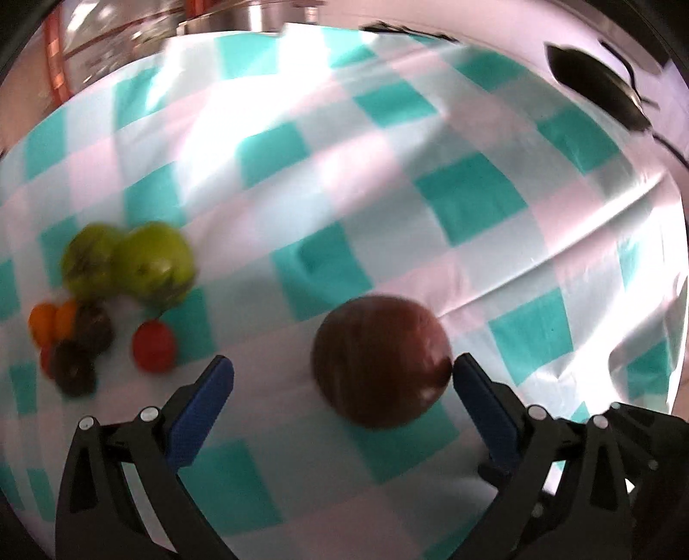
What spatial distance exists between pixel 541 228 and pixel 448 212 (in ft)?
0.19

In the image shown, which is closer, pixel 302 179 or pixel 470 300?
pixel 470 300

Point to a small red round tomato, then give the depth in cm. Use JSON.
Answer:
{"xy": [153, 346], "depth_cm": 12.3}

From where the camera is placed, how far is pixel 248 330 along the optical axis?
5.89 inches

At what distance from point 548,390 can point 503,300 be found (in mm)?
77

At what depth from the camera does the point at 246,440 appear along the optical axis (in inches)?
4.49

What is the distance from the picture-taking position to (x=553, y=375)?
13.0 centimetres

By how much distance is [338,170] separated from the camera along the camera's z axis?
0.534 feet

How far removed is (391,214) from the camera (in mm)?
150

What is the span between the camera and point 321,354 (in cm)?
11.0

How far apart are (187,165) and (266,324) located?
0.450ft

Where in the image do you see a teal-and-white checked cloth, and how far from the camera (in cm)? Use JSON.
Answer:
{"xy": [474, 203], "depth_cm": 13.2}

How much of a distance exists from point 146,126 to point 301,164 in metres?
0.14

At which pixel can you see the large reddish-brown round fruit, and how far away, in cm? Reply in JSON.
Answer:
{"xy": [381, 361], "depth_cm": 9.7}

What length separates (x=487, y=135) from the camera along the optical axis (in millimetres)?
138

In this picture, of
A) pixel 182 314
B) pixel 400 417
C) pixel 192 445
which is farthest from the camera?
pixel 182 314

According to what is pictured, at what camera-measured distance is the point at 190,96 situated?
146 millimetres

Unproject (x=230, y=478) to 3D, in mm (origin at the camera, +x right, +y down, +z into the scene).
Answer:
(-58, 100, 100)

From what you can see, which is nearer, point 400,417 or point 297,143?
point 400,417

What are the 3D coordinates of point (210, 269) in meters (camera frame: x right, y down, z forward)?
(-0.091, -0.010, 0.167)
